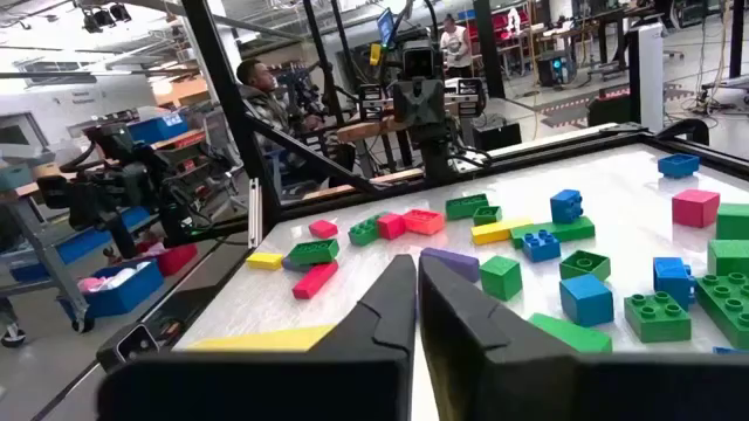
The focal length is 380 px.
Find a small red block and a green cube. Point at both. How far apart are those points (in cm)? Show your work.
Small red block: at (695, 204), depth ≈ 39.3 cm
Green cube: at (500, 269), depth ≈ 37.2 cm
Gap across the image ≈ 22.2 cm
Depth gap = 39.3 − 37.2 = 2.1 cm
Straight-line distance = √(gap across the image² + depth gap²) = √(22.2² + 2.1²) = 22.3 cm
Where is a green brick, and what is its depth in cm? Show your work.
Location: (659, 319)
Edges: (656, 293), (659, 342)
Size in the image = √((659 − 656)² + (342 − 293)²) = 49 px
Real size ≈ 3.7 cm
Distance from the camera = focal length × real size ÷ size in the image = 380 × 3.7 ÷ 49 = 28.7 cm
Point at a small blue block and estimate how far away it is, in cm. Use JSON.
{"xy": [586, 296], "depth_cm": 30.8}
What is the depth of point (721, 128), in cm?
282.8
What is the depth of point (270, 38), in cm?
426.5
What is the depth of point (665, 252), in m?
0.374
